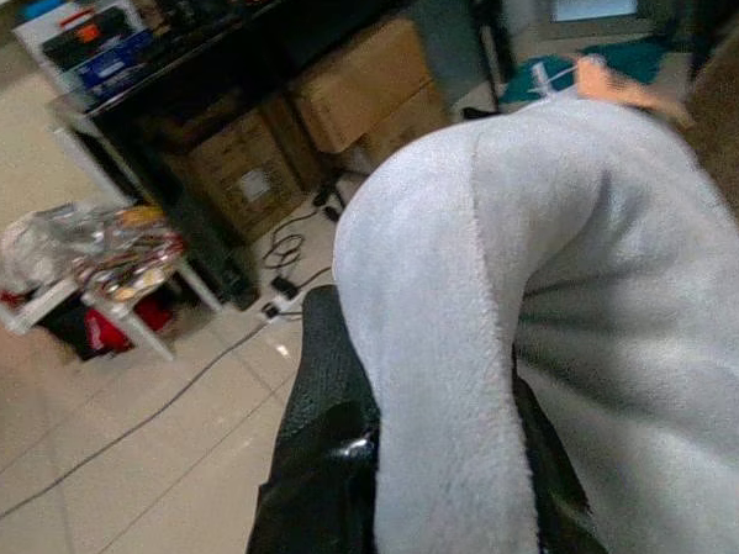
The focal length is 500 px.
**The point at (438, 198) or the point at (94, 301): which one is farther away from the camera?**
That would be the point at (94, 301).

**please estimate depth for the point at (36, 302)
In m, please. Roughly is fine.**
The depth is 1.45 m.

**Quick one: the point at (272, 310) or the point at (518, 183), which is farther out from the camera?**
The point at (272, 310) is further away.

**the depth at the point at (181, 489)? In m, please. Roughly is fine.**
1.10 m, roughly.

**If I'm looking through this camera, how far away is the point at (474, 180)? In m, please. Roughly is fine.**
Somewhere near 0.07 m.

